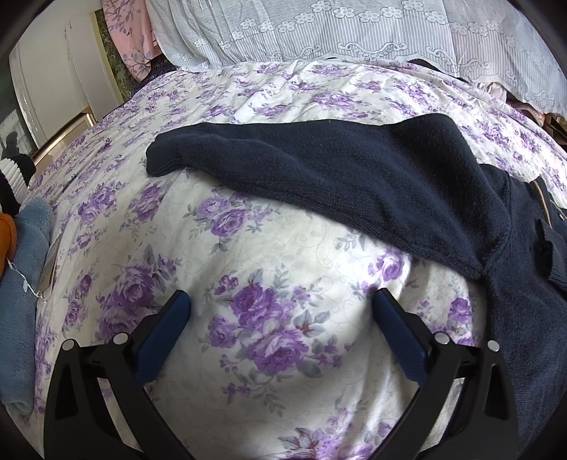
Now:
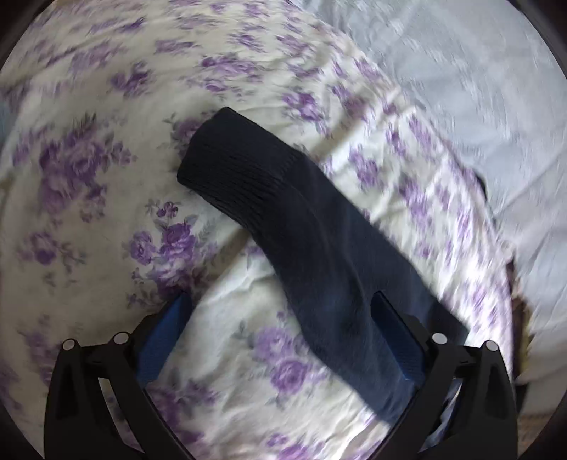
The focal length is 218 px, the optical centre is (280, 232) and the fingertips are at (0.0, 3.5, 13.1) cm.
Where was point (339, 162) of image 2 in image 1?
[244, 117]
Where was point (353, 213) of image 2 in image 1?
[257, 125]
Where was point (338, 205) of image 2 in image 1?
[243, 129]
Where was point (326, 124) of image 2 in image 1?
[231, 110]
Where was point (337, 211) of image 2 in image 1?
[243, 131]
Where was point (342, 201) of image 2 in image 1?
[244, 126]
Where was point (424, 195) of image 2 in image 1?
[342, 93]
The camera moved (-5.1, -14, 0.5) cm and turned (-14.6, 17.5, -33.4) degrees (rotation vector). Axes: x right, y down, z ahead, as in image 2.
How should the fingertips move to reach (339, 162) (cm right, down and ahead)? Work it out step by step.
Same point in image 1: (244, 117)
Lens distortion: too large to triangulate
Depth ~ 16.5 cm
Right of the camera ~ 4.7 cm
Down from the camera ~ -5.6 cm
Offset = (right, down, depth) - fingertips = (4.7, -5.6, 16.5) - (0.0, 3.5, 13.1) = (4.7, -9.1, 3.4) cm
Would closing now pinch that exact spot? no
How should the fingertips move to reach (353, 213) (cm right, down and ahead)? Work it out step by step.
Same point in image 1: (257, 125)
Lens distortion: too large to triangulate
Depth ~ 14.5 cm
Right of the camera = (x - centre x) * depth / focal length = (353 - 280) * 14.5 / 218 = 4.9 cm
Down from the camera = (y - centre y) * depth / focal length = (213 - 232) * 14.5 / 218 = -1.3 cm
Offset = (right, down, depth) - fingertips = (4.9, -1.3, 14.5) - (0.0, 3.5, 13.1) = (4.9, -4.8, 1.4) cm
Would closing now pinch that exact spot? no
